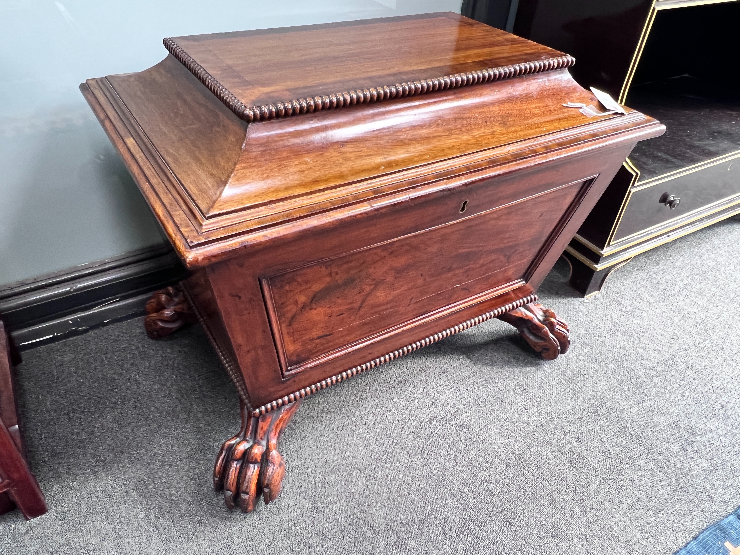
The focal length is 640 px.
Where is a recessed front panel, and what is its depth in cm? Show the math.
Position in the image: (408, 279)
Endpoints: (272, 332), (583, 186)
Size in the image = √((583 - 272)² + (332 - 186)²) = 344 px
Actual size ≈ 47.9 cm
Distance = focal length · actual size / size in the image = 640 · 47.9 / 344 = 89.1 cm
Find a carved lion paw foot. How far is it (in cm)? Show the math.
Position in the image: (253, 459)
Endpoints: (231, 507), (280, 407)
Size in the image = √((280 - 231)² + (507 - 407)²) = 111 px
Actual size ≈ 15.9 cm
Distance = focal length · actual size / size in the image = 640 · 15.9 / 111 = 91.7 cm
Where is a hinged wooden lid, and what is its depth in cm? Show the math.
Position in the image: (334, 151)
Endpoints: (117, 146), (650, 120)
Size in the image = √((650 - 117)² + (146 - 120)²) = 534 px
Actual size ≈ 64.2 cm
Distance = focal length · actual size / size in the image = 640 · 64.2 / 534 = 76.9 cm
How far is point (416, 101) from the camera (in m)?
0.779
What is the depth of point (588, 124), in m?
0.845
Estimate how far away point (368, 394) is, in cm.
109.6
